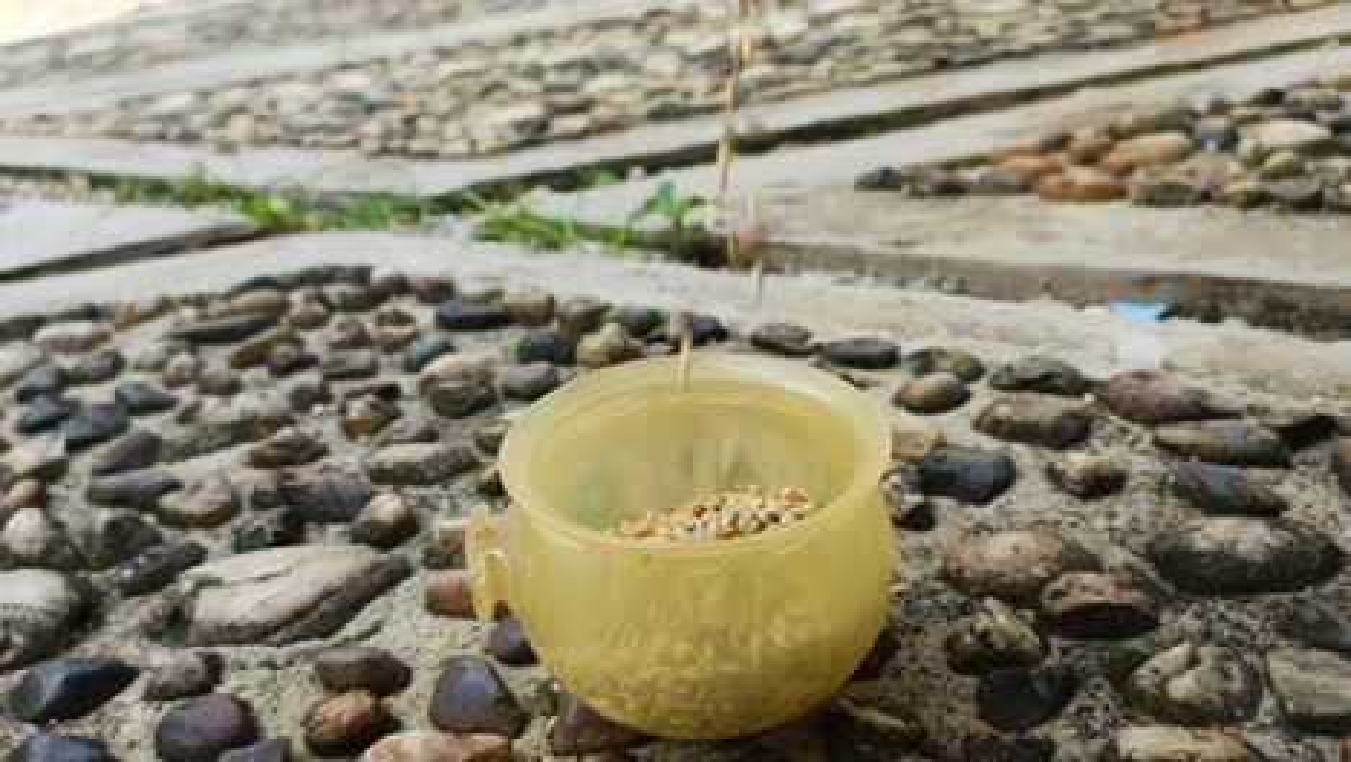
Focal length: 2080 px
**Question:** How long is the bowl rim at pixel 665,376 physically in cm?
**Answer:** 7.0 cm

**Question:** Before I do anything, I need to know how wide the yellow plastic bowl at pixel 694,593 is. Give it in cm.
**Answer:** 7.1 cm

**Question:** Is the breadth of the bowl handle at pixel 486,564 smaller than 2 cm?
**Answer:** yes

